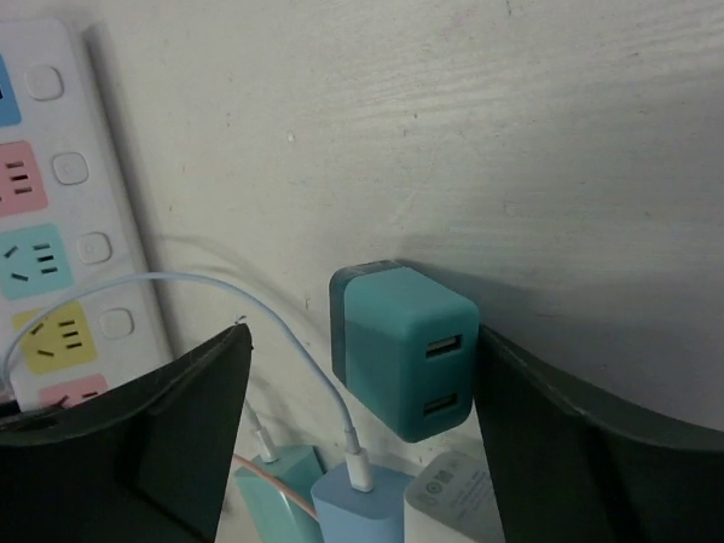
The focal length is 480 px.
How far does pixel <639, 167> lie from the point of view of this shot? Give it in inches. A rough figure will do. Tell me briefly.
Looks like 4 inches.
Distance of pixel <496, 125> from the lens? Give it in inches. A rough figure will do. Tell me briefly.
About 5 inches.
How much distance separates the camera from the teal plug at <404, 351>? Give it in inches. A rough figure will do. Tell me briefly.
Around 5 inches.
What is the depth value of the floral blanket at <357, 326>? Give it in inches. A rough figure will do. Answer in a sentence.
I don't see the floral blanket anywhere in the frame.
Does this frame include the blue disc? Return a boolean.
False
